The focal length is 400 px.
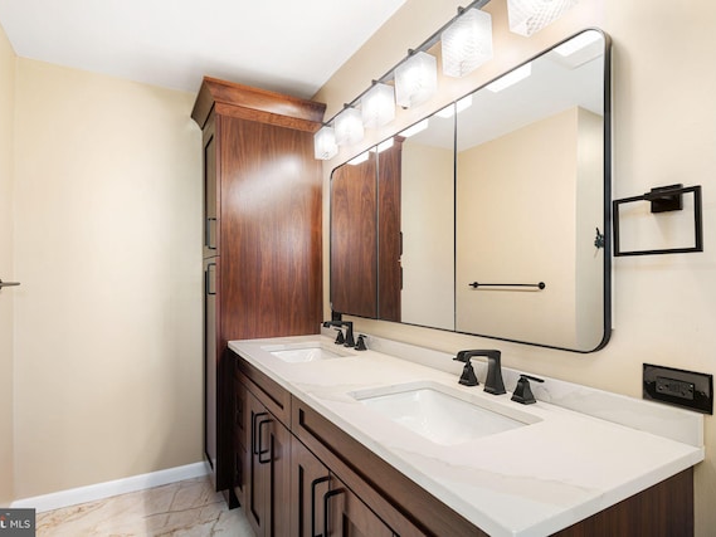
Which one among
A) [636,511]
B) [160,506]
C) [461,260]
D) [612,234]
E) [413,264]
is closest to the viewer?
[636,511]

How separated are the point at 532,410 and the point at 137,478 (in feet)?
7.87

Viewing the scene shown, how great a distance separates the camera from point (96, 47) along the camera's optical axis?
2071 mm

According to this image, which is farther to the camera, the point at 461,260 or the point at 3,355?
the point at 3,355

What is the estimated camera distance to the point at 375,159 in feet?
6.54

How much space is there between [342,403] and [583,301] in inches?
28.1

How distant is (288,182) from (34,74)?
150cm

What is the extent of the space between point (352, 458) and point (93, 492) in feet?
7.00

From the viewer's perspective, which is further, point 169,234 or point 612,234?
point 169,234

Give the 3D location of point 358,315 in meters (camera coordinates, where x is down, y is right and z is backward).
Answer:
(0.25, 0.00, -2.13)

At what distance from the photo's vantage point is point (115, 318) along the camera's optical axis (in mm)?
2355

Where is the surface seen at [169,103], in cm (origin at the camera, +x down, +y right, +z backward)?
(-105, -121, -252)

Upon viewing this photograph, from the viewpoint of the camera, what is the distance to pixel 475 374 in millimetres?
1335

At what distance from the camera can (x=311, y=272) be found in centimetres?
249

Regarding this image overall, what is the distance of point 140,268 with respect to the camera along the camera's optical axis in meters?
2.42

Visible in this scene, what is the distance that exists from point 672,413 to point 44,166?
2912mm

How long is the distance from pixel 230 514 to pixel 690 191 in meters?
2.37

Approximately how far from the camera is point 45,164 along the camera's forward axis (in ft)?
7.22

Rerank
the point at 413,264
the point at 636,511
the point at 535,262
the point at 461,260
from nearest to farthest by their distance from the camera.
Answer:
the point at 636,511
the point at 535,262
the point at 461,260
the point at 413,264

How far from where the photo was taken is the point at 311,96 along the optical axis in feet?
8.73

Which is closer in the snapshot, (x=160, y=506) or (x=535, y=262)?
(x=535, y=262)

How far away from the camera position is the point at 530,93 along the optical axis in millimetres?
1248

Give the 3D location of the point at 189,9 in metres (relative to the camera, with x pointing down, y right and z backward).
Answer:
(-1.17, -0.76, -1.79)
